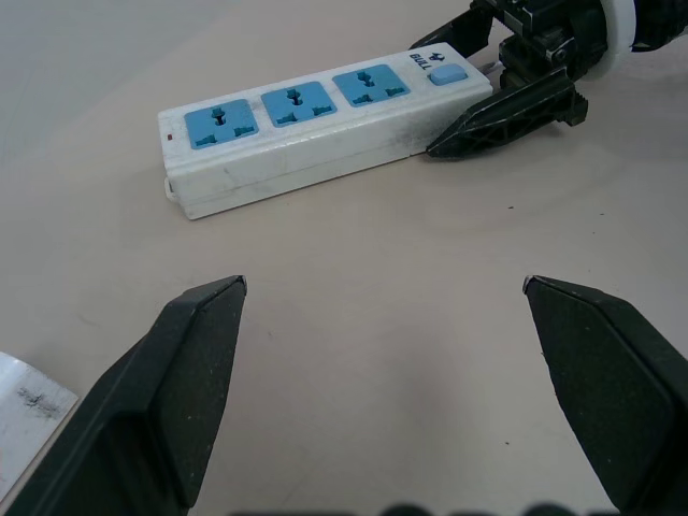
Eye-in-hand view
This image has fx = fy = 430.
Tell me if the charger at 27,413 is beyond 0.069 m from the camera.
Yes

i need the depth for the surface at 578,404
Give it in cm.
Approximately 8.1 cm.

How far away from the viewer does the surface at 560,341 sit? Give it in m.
The camera is 0.087 m from the surface at 560,341.

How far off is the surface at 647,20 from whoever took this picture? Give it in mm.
Looks like 210 mm.

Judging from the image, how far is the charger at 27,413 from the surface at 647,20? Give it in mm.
Around 317 mm, point to point.

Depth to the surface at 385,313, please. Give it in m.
0.180 m or so.

